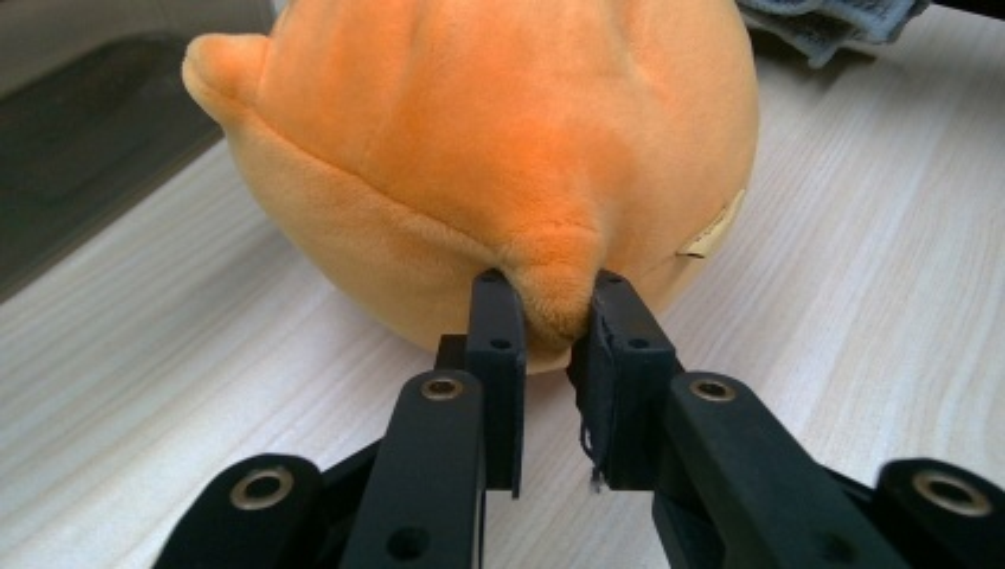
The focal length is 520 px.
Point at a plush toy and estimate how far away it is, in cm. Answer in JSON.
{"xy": [470, 136], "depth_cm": 10.6}
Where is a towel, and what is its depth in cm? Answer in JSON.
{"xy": [818, 24], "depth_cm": 24.6}
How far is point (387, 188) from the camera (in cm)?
11.3
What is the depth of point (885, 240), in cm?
19.3
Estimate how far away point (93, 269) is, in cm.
18.7
